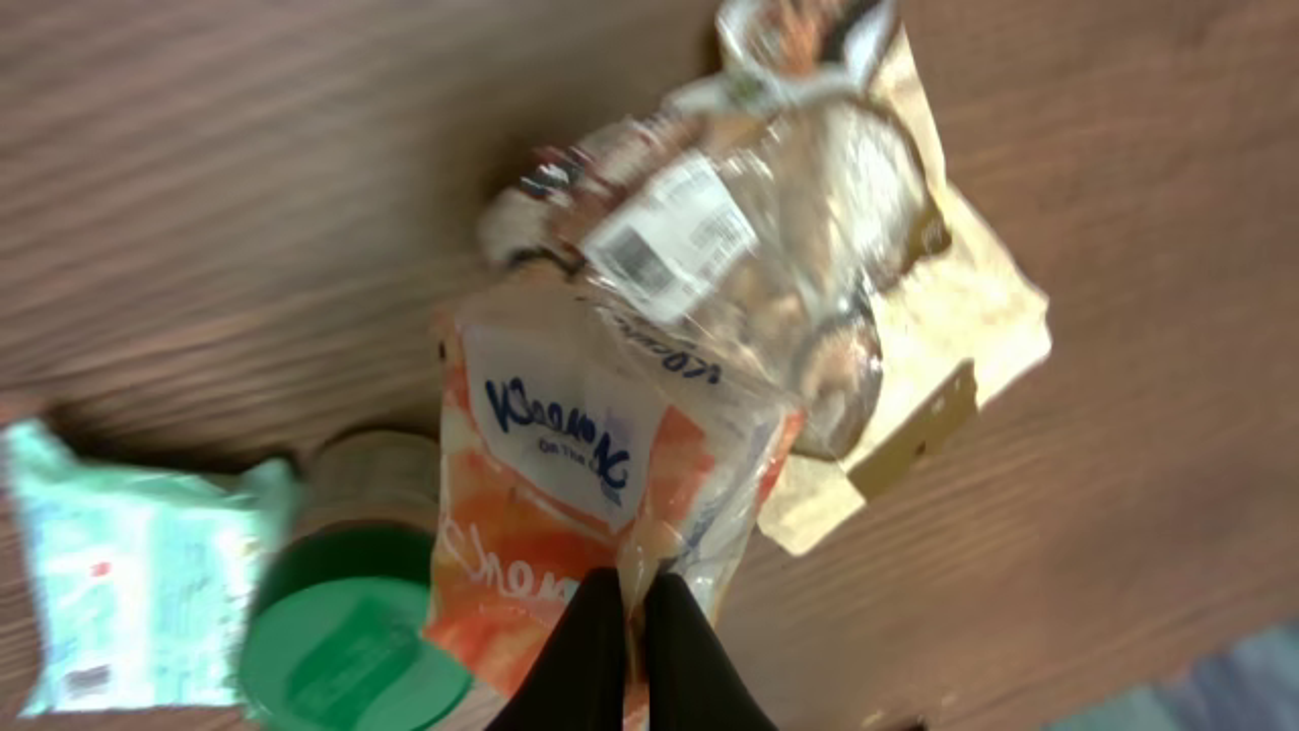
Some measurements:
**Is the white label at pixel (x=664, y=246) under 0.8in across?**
no

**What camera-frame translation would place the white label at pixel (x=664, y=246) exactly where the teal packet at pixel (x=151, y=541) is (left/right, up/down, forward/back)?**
left by 6.7in / down by 3.8in / forward by 0.4in

